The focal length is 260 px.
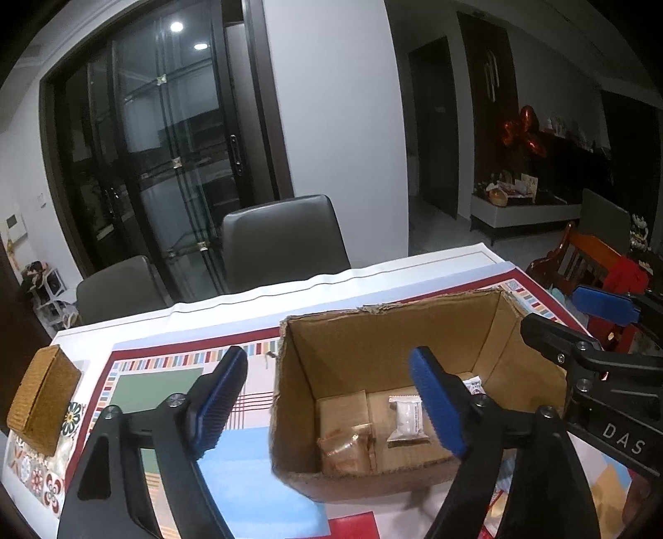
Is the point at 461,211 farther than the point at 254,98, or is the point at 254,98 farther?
the point at 461,211

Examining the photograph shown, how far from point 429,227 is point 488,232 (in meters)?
0.62

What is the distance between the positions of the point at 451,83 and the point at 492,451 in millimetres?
2924

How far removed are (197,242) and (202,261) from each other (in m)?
0.13

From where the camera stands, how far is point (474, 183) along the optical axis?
2.03m

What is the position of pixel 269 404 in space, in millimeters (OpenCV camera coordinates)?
(-81, 169, 318)

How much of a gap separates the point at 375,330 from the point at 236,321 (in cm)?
32.9

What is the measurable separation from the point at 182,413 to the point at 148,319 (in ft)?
1.99

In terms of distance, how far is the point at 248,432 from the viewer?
11.05 inches

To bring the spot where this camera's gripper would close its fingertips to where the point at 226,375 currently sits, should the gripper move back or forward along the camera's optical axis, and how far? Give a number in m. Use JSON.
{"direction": "back", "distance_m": 0.041}

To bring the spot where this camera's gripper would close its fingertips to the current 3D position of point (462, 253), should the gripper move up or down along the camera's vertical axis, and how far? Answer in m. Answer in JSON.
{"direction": "up", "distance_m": 0.108}

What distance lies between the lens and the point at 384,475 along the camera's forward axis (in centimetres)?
11.3

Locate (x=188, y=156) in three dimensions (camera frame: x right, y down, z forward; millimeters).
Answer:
(-726, -654, 1063)

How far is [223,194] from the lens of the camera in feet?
4.02

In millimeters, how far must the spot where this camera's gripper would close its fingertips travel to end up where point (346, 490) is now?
120

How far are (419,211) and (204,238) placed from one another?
243.3cm

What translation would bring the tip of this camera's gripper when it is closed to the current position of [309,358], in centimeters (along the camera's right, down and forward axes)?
(-2.0, 4.6, 13.2)

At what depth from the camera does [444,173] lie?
8.318ft

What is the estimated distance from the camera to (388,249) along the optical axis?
4.677 ft

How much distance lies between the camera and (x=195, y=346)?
429 millimetres

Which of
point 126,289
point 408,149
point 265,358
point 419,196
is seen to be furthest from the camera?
point 419,196

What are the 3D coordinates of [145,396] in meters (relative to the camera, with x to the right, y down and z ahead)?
(-0.320, 0.201, 0.328)

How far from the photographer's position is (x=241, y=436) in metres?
0.28

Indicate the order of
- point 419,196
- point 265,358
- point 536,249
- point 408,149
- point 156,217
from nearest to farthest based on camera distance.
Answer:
point 265,358, point 156,217, point 536,249, point 408,149, point 419,196

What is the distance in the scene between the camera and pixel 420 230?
2389 millimetres

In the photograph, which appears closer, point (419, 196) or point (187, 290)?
point (187, 290)
